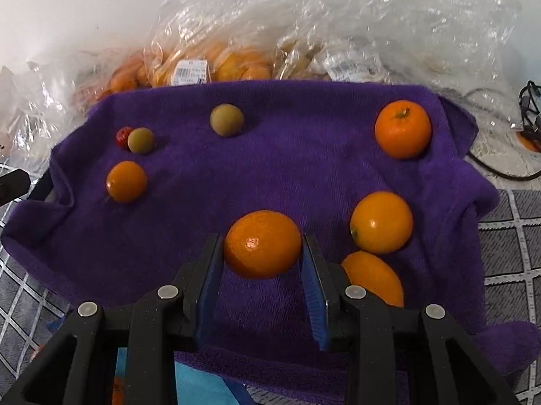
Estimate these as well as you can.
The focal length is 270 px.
Operator: Teleop here, how wide is the orange so I can set the jaws (millimeters)? Format: JSON
Robot: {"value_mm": 32}
Operator: distance camera the purple towel
Report lengths in millimeters. Format: JSON
Robot: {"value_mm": 202}
Operator: Can you tell how far the orange is from the camera (millimeters)? Format: JSON
Robot: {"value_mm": 103}
